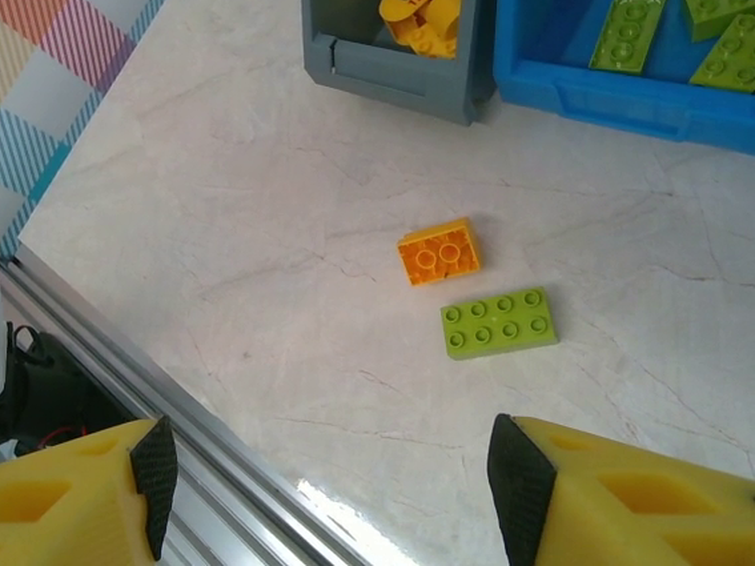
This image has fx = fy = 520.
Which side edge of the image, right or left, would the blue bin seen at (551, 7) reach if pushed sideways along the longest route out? left
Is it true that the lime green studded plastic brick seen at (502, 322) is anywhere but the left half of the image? yes
